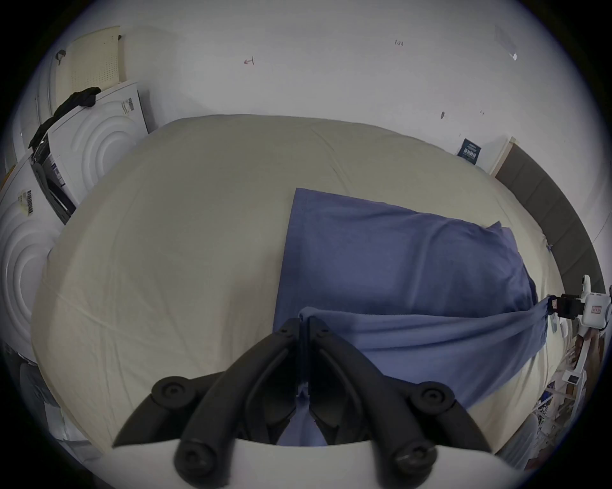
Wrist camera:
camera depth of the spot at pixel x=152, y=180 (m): 0.302
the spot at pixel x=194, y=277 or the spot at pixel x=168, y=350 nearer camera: spot at pixel x=168, y=350
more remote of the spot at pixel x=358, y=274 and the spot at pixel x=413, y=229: spot at pixel x=413, y=229
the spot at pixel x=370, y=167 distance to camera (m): 0.379
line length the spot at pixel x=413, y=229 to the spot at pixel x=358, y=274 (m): 0.131
